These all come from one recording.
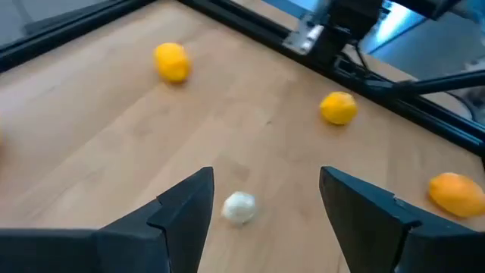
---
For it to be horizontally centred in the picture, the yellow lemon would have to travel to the left.
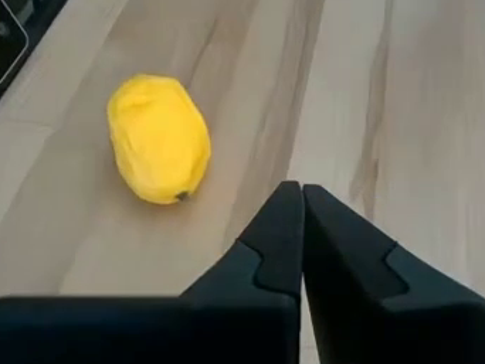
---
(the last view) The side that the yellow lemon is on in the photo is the left.
